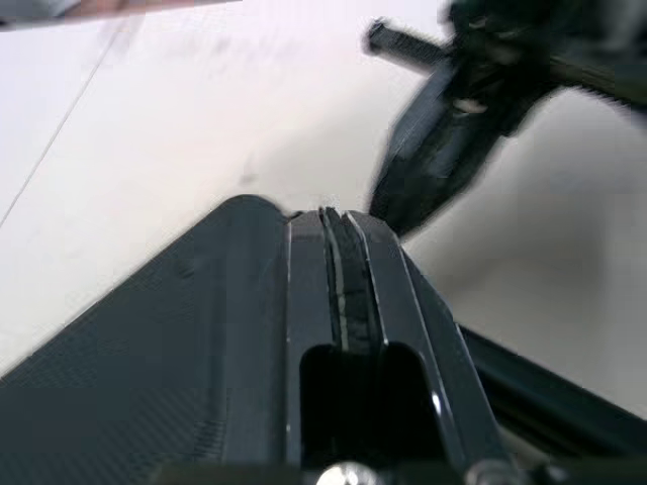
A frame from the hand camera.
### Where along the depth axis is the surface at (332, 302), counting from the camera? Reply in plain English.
Relative to the camera, the surface at (332, 302) sits at a depth of 6cm.

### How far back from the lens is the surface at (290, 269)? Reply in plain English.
The distance from the camera to the surface at (290, 269) is 7cm.

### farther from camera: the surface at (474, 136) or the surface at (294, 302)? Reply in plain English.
Checking the surface at (474, 136) against the surface at (294, 302), the farther from the camera turns out to be the surface at (474, 136).

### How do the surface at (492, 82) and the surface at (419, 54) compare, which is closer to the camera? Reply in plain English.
In the depth comparison of the surface at (492, 82) and the surface at (419, 54), the closer one is the surface at (492, 82).

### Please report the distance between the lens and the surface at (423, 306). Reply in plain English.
The z-distance from the camera to the surface at (423, 306) is 6cm.

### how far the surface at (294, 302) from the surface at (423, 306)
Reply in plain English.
The real-world distance between the surface at (294, 302) and the surface at (423, 306) is approximately 2cm.

